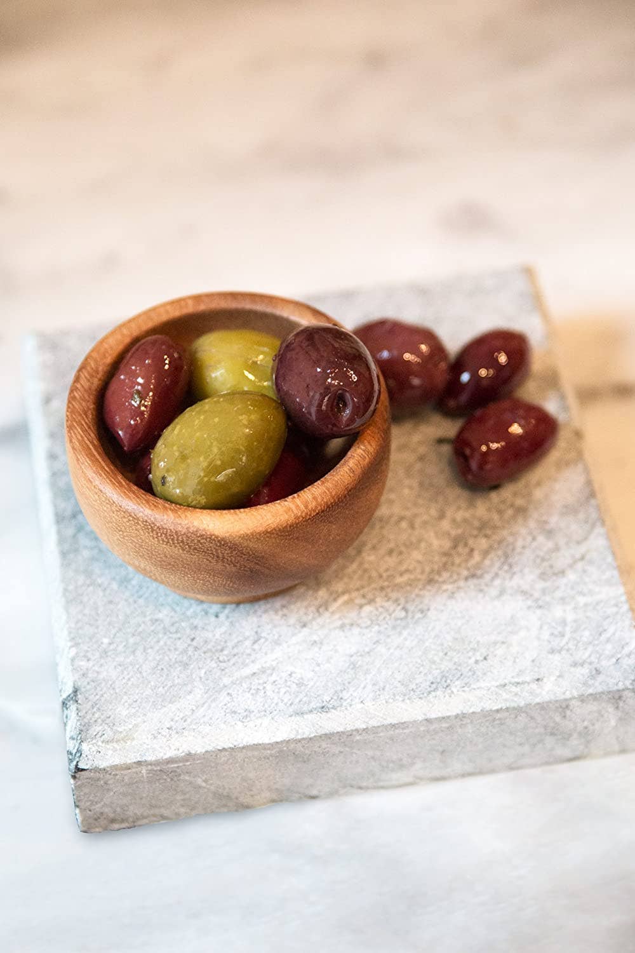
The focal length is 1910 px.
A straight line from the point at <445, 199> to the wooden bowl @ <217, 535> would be 199 millimeters long.
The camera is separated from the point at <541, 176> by 534 millimeters.
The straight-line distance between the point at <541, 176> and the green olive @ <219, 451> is 207 millimeters.
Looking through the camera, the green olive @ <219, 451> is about 361 millimeters away.
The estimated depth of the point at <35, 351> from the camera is 445 millimeters.
